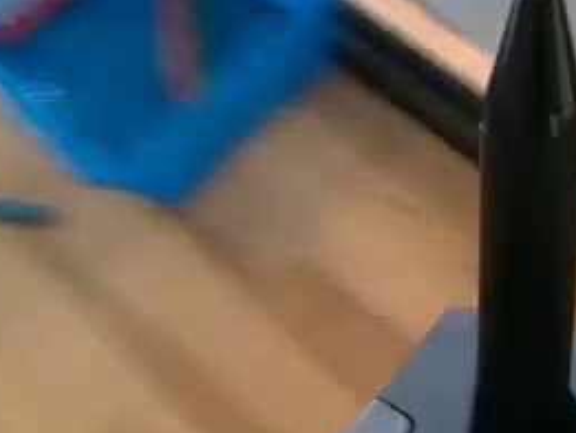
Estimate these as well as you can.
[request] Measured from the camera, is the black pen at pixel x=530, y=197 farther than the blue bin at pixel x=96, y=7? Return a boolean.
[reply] false
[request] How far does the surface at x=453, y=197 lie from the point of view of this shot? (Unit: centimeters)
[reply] about 27.3 cm
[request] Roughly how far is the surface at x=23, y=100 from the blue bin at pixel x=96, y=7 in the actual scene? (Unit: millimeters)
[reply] about 88 mm
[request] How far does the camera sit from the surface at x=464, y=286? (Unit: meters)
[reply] about 0.259 m
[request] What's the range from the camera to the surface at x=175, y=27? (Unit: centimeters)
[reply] about 32.7 cm
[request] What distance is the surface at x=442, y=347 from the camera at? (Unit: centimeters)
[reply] about 8.9 cm
